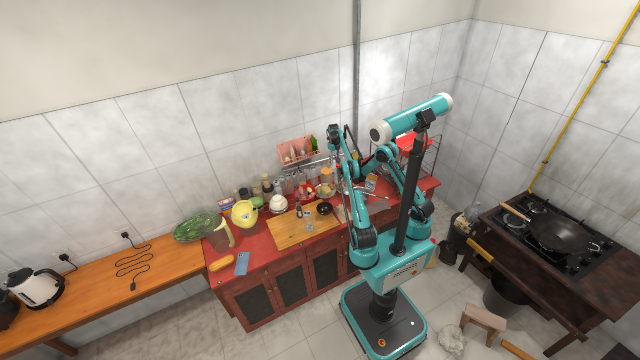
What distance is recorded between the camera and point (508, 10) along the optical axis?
1848mm

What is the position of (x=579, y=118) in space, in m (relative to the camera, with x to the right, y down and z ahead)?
(1.640, -0.389, 1.699)

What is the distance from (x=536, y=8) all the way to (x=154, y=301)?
351.8 cm

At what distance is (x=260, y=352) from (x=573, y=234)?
2301 mm

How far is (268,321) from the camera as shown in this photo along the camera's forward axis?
2.194 meters

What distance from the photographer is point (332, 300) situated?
2.307 metres

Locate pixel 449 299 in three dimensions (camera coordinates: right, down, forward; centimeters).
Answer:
(108.2, 99.9, 224.6)

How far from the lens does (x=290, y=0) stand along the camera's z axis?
145.7 centimetres

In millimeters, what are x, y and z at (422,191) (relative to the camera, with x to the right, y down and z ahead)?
(787, 88, 2065)

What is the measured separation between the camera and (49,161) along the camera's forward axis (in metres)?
1.367

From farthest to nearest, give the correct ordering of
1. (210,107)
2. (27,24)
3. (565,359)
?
(565,359), (210,107), (27,24)

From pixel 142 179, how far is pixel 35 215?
547 mm

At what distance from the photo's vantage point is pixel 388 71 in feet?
6.608

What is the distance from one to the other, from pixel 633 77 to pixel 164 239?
295.7cm

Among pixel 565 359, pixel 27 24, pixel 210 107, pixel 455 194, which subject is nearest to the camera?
pixel 27 24

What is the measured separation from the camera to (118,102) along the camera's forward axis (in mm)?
1359

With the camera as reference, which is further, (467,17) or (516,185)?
(516,185)

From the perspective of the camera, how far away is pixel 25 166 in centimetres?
133.4

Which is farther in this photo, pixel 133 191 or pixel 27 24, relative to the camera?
pixel 133 191

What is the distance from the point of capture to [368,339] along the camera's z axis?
1.845m

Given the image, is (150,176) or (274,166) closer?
(150,176)

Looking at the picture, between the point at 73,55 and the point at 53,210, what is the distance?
88.3 cm

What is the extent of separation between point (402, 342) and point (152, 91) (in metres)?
2.156
